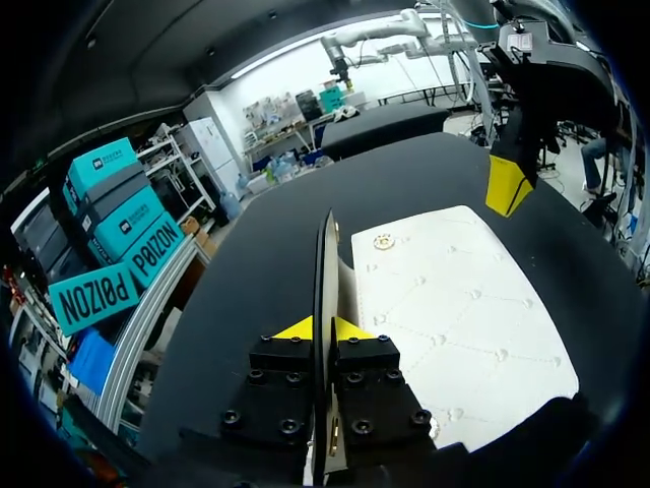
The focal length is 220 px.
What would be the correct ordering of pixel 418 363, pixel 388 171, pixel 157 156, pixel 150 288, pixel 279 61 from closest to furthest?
pixel 418 363 < pixel 388 171 < pixel 150 288 < pixel 157 156 < pixel 279 61

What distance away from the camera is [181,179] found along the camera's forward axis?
2934mm

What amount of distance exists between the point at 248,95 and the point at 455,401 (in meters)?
5.539

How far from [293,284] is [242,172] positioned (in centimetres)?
479.2

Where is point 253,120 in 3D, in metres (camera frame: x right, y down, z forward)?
(-1.671, -2.860, 4.282)

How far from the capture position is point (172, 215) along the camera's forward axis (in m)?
2.685

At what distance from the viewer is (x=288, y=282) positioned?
0.962ft

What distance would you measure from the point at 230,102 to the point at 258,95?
0.748 metres

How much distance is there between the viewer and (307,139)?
13.851ft

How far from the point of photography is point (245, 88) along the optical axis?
150.78 inches

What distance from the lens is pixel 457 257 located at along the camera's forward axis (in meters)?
0.203

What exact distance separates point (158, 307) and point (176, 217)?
111.69 inches

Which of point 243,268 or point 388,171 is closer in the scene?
point 243,268

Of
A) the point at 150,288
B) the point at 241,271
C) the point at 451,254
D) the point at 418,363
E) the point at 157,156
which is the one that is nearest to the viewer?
the point at 418,363

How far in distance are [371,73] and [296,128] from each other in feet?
6.593

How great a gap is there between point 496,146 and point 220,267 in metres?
0.480

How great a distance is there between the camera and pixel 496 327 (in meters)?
0.128

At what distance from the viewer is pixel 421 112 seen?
0.905 meters

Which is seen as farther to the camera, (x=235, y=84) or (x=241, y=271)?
(x=235, y=84)

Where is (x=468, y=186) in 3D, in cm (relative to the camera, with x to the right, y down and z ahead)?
(23.9, -9.2, 29.0)

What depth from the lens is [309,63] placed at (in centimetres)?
347.2

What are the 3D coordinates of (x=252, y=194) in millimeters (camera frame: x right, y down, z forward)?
(-1482, -977, 4178)
